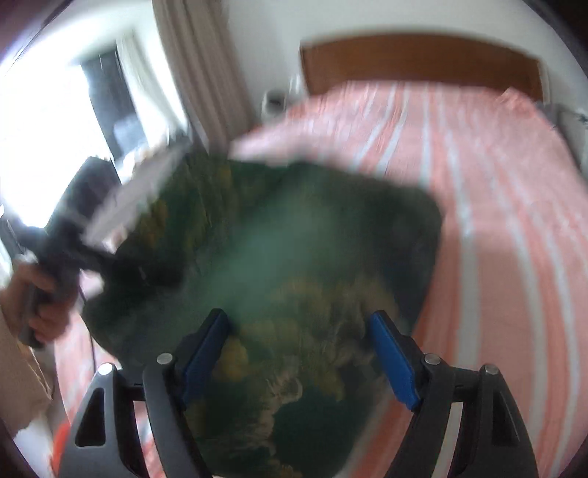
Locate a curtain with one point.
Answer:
(199,74)

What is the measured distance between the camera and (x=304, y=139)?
788mm

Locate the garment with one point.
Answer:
(294, 257)

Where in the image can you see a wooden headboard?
(419, 59)

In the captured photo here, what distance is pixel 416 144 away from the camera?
58.9 centimetres

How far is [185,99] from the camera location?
57.13 inches

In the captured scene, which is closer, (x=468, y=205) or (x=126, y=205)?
(x=468, y=205)

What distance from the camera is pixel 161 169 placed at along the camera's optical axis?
1.552 metres

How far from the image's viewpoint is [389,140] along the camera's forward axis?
0.638m

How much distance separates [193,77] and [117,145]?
3.786ft

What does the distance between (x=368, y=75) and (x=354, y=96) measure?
287 millimetres

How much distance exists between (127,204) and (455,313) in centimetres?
194.5

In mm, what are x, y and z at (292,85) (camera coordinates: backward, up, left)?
(-1628, 1540, -3)

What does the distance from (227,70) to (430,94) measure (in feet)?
6.304

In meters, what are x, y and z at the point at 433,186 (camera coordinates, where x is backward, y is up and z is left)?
(-0.398, 0.143, -0.305)

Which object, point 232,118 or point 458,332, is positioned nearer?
point 458,332

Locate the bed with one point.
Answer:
(496, 202)

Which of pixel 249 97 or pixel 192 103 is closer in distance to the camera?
pixel 192 103

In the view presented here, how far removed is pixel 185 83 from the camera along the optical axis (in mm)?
1389

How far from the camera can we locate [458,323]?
0.171 meters

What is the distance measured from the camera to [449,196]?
0.361m
